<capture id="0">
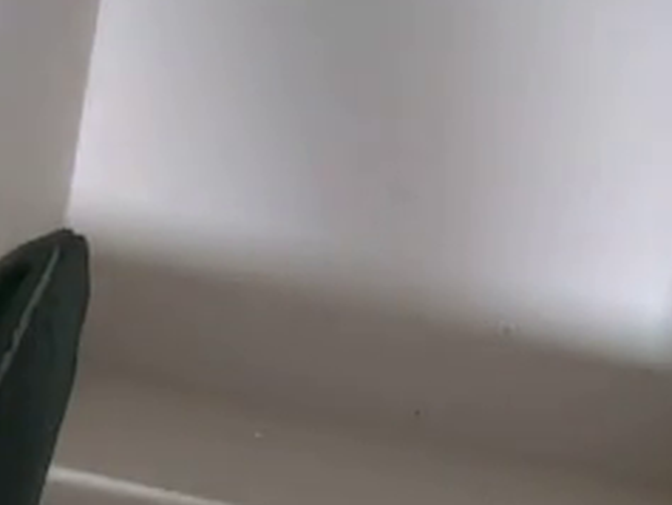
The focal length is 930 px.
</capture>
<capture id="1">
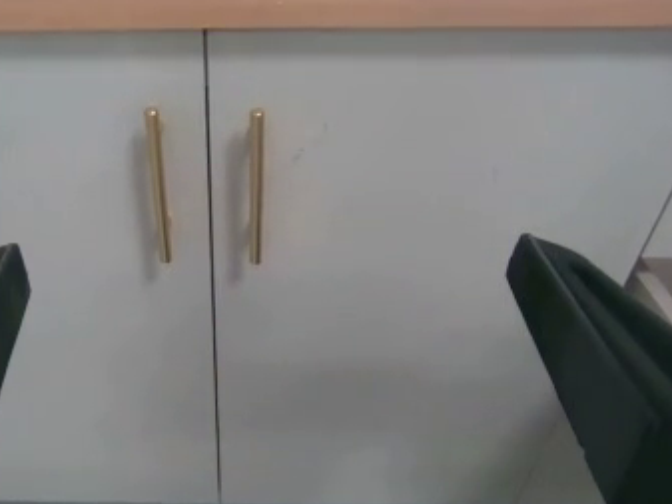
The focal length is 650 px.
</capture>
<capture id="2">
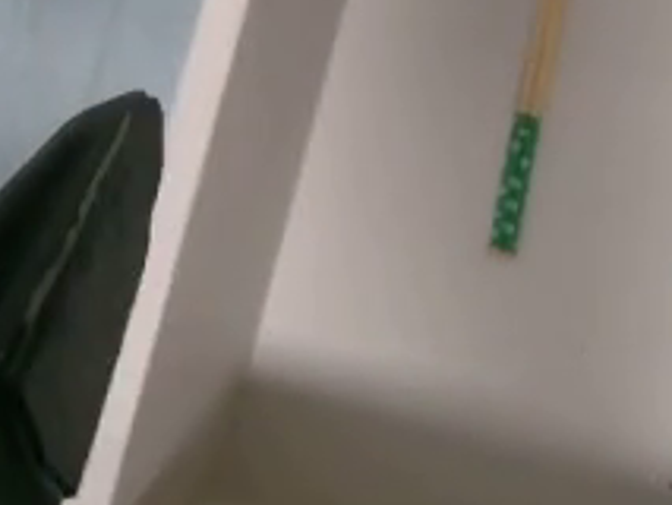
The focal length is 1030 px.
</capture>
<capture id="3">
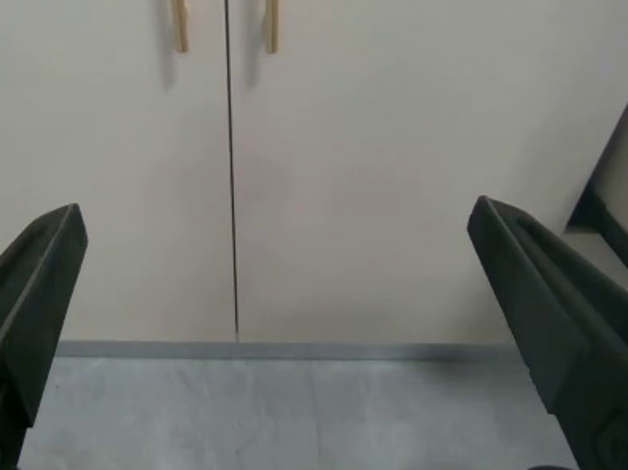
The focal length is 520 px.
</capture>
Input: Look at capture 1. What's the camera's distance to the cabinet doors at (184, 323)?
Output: 59.1 cm
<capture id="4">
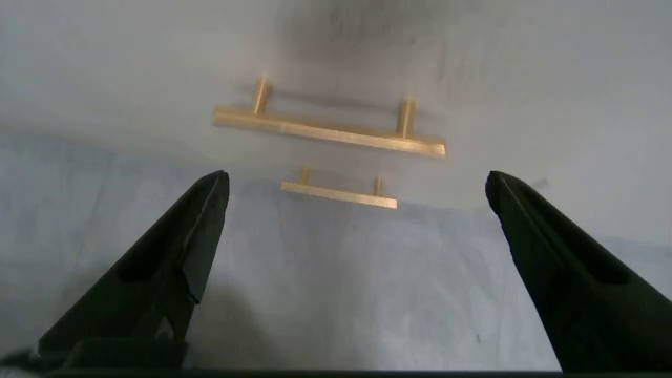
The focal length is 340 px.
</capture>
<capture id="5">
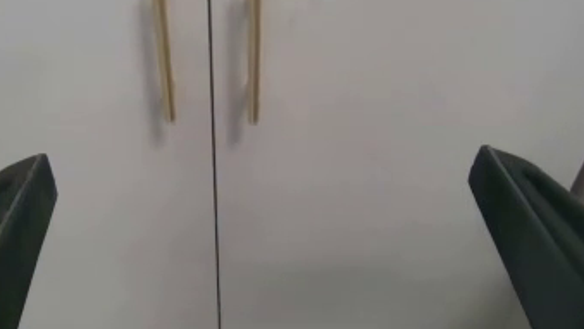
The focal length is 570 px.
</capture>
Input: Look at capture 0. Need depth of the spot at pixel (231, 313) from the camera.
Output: 44.8 cm
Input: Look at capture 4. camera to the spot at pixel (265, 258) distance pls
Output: 57.2 cm
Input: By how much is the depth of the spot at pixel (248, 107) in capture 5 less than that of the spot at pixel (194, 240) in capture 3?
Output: 7.6 cm
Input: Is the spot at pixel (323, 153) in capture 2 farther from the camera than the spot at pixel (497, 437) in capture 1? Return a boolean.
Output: false
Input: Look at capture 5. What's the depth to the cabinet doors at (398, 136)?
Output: 55.7 cm
